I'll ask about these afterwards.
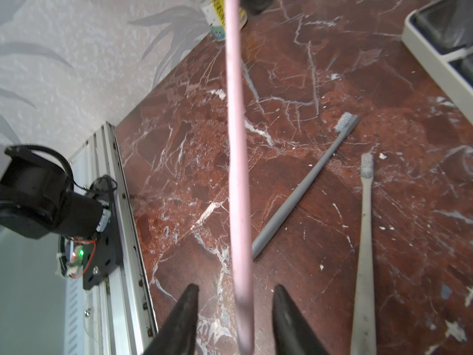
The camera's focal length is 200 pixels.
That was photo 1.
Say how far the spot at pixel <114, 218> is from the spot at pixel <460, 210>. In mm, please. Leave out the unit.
417
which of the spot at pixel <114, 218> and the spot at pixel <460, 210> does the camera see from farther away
spot at pixel <114, 218>
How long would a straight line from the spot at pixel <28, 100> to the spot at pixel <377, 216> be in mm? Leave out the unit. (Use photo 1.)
692
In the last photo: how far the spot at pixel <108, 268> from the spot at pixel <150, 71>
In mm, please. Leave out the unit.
467
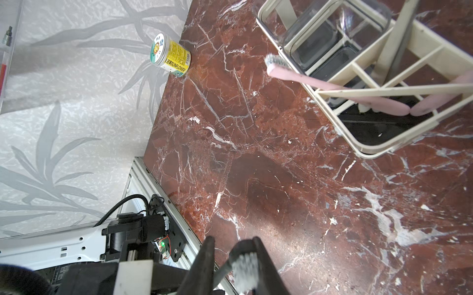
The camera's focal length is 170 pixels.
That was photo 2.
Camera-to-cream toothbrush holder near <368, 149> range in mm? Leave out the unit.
138
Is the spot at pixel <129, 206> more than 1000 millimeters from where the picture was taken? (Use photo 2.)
no
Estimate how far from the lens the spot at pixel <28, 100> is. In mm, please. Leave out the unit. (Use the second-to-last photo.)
453
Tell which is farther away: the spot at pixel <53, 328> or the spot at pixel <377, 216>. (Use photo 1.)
spot at pixel <53, 328>
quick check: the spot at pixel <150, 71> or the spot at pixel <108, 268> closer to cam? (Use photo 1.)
spot at pixel <108, 268>
